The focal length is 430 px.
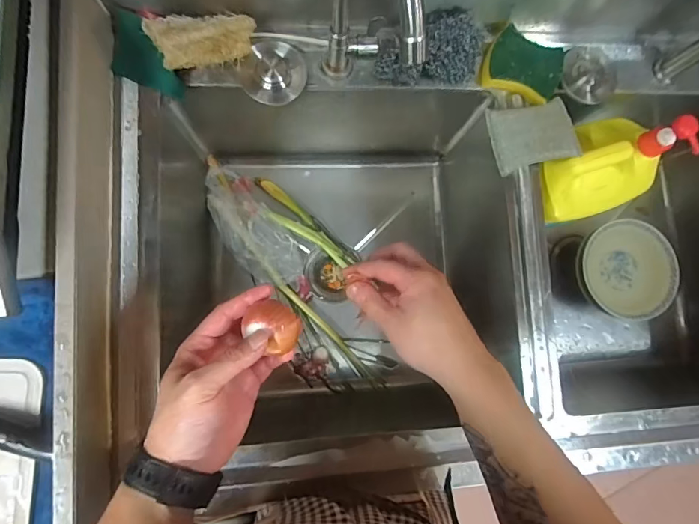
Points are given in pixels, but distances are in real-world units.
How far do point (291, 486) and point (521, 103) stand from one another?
58.6 cm

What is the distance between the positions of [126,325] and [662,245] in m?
0.91

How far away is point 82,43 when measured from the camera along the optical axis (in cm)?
47.5

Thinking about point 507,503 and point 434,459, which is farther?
point 434,459

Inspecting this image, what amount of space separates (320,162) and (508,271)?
42.8 cm

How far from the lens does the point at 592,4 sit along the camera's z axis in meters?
0.57

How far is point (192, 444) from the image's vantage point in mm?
303

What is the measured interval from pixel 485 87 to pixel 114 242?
51.9cm

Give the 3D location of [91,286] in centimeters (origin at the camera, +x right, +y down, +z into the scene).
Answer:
(-27.4, 2.6, 46.7)

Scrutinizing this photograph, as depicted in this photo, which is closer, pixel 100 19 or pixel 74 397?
pixel 74 397

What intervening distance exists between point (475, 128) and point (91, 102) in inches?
20.79

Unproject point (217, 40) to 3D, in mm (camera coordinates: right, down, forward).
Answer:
(-154, -260, 508)

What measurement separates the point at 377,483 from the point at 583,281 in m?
0.52

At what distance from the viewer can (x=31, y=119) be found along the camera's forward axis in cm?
47.7

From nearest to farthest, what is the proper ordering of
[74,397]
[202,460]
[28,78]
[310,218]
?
[202,460] → [74,397] → [28,78] → [310,218]

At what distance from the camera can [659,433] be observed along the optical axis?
0.55 m

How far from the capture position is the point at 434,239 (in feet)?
2.74

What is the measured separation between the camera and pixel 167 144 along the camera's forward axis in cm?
56.6

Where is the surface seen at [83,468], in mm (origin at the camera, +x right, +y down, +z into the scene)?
(-268, 209, 444)

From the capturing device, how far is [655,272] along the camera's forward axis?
78.7cm

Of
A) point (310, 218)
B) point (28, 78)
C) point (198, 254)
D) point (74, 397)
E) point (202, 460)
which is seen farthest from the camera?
point (310, 218)

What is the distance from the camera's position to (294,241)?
0.81 m

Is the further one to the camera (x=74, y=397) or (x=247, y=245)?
(x=247, y=245)
